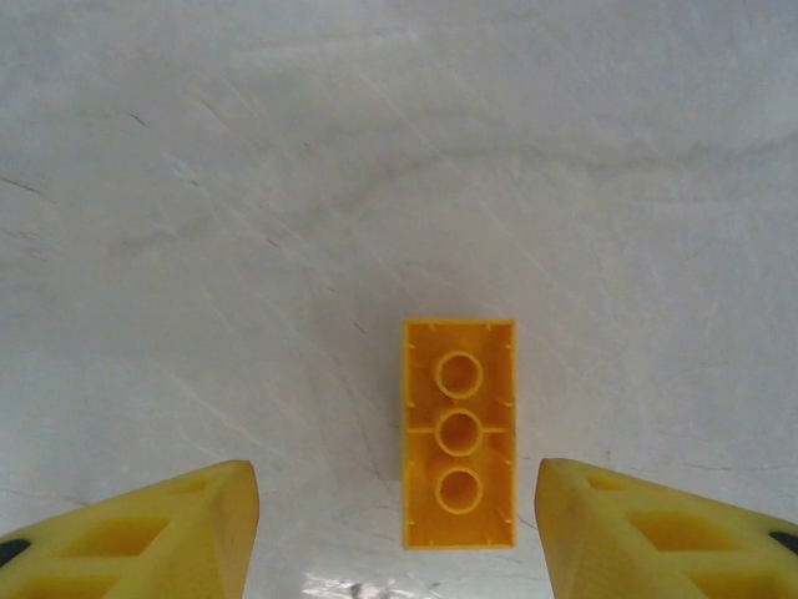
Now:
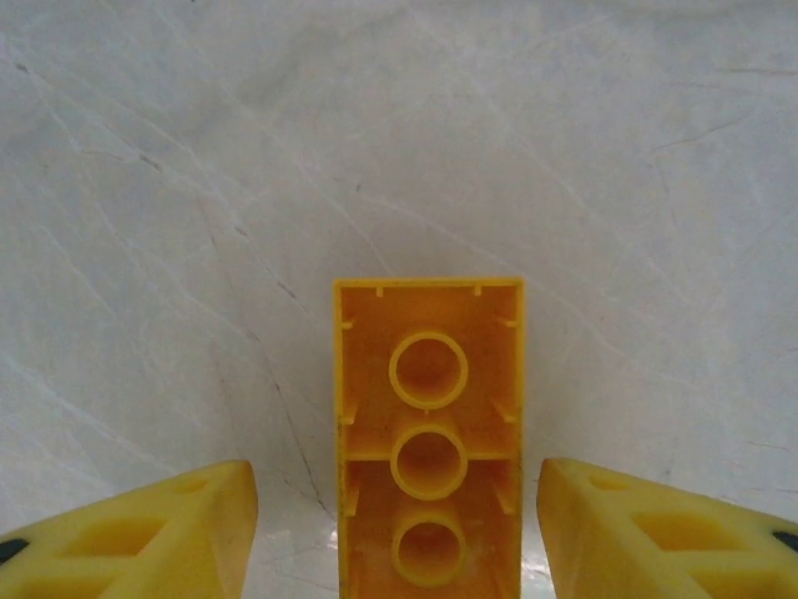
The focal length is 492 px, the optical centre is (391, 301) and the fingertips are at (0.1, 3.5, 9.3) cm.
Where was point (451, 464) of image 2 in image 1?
[472, 434]
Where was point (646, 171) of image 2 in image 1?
[587, 256]
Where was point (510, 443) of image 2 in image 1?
[508, 420]
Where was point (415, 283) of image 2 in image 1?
[452, 321]
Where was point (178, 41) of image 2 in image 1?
[296, 170]
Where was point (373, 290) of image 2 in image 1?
[427, 325]
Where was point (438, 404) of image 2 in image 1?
[464, 396]
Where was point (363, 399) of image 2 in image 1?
[419, 393]
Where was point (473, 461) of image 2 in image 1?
[485, 432]
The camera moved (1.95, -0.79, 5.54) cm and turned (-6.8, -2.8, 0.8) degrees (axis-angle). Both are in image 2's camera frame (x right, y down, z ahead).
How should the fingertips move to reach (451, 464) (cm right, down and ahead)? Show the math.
Match in image 1: (472, 434)
Lens distortion: small
With the camera's turn undone = (472, 434) rotated by (6.8, 2.8, -0.8) degrees = (496, 373)
Disparity in y = 373 - 464 = -91 px
Pixels from centre = 373 - 301 = 72 px
Depth = (focal length * move down - pixels from centre * move ahead) / disparity = (492 * (-0.79) - 72 * 5.54) / (-91) = (-388.68 - 398.88) / (-91) = -787.56 / (-91) = 8.7 cm
Right of the camera = (x - centre x) * depth / focal length = (451 - 391) * 8.7 / 492 = 1.1 cm
Down from the camera = (y - centre y) * depth / focal length = (464 - 301) * 8.7 / 492 = 2.9 cm
From the fingertips = (right, down, depth) - fingertips = (1.1, 2.9, 8.7) - (0.1, 3.5, 9.3) = (1.0, -0.6, -0.6) cm
Between the fingers? yes
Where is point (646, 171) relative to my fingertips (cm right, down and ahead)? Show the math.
Match in image 1: (587, 256)
Lens distortion: small
With the camera's turn undone = (587, 256) rotated by (6.8, 2.8, -0.8) degrees = (618, 192)
Disparity in x = 618 - 646 = -28 px
Pixels from centre = 618 - 391 = 227 px
Depth = (focal length * move right - pixels from centre * move ahead) / disparity = (492 * 1.95 - 227 * 5.54) / (-28) = (959.4 - 1257.58) / (-28) = -298.18 / (-28) = 10.6 cm
Right of the camera = (x - centre x) * depth / focal length = (646 - 391) * 10.6 / 492 = 5.5 cm
Down from the camera = (y - centre y) * depth / focal length = (171 - 301) * 10.6 / 492 = -2.8 cm
From the fingertips = (right, down, depth) - fingertips = (5.5, -2.8, 10.6) - (0.1, 3.5, 9.3) = (5.4, -6.3, 1.3) cm
Between the fingers? no
